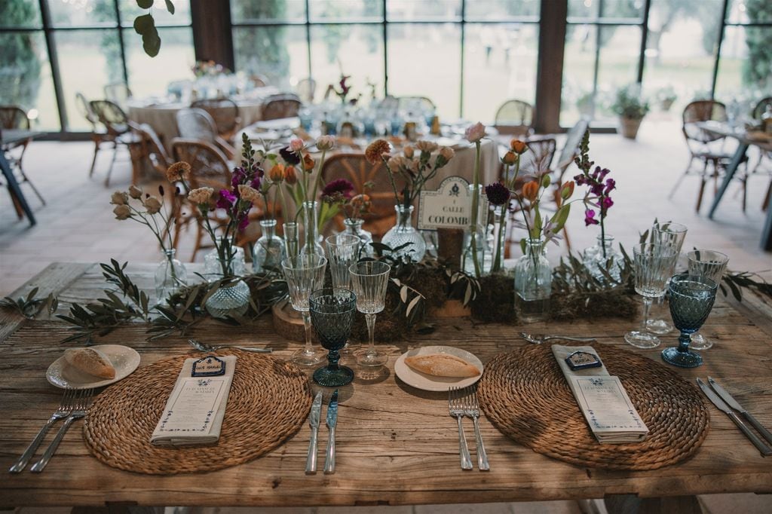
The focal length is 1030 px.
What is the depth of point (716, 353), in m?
1.811
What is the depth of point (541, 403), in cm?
164.6
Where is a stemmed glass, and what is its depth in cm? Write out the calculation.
Position in the image: (298, 295)
Edge pixels: (302, 255), (307, 365)
Apparent span = √((307 - 302)² + (365 - 255)²) = 110 px
Actual span ≈ 18.6 cm
Distance = focal length · actual span / apparent span = 1030 · 18.6 / 110 = 174.2 cm
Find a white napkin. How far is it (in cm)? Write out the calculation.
Position in the image: (601, 399)
Edge pixels: (559, 344), (634, 442)
Apparent span = √((634 - 559)² + (442 - 344)²) = 123 px
Actual span ≈ 19.4 cm
Distance = focal length · actual span / apparent span = 1030 · 19.4 / 123 = 162.5 cm
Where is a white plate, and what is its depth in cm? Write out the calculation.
Position in the image: (88, 380)
Edge pixels: (48, 380), (139, 357)
Apparent span = √((139 - 48)² + (380 - 357)²) = 94 px
Actual span ≈ 15.8 cm
Distance = focal length · actual span / apparent span = 1030 · 15.8 / 94 = 173.1 cm
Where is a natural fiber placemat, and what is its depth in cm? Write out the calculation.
Position in the image: (563, 423)
Edge pixels: (478, 391), (706, 426)
Apparent span = √((706 - 478)² + (426 - 391)²) = 231 px
Actual span ≈ 36.6 cm
Distance = focal length · actual span / apparent span = 1030 · 36.6 / 231 = 163.2 cm
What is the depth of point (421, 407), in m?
1.643
